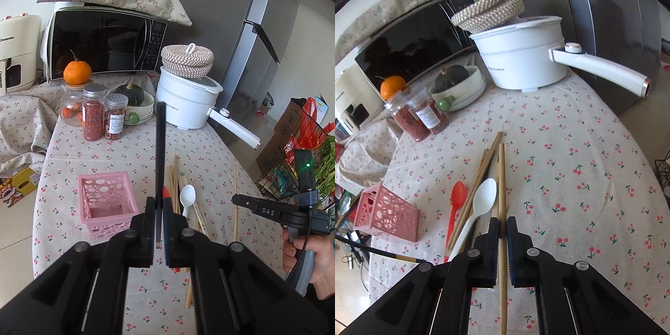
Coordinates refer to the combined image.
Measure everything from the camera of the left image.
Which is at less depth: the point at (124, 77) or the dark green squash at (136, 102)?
Closer: the dark green squash at (136, 102)
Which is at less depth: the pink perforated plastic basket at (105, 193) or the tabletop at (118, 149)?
Closer: the pink perforated plastic basket
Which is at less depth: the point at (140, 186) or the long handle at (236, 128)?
Closer: the point at (140, 186)
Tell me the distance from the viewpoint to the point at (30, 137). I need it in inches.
Looks like 16.3 in.
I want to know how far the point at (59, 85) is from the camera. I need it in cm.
40.1 cm from the camera.
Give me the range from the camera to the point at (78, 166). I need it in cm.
32.8 cm or so.
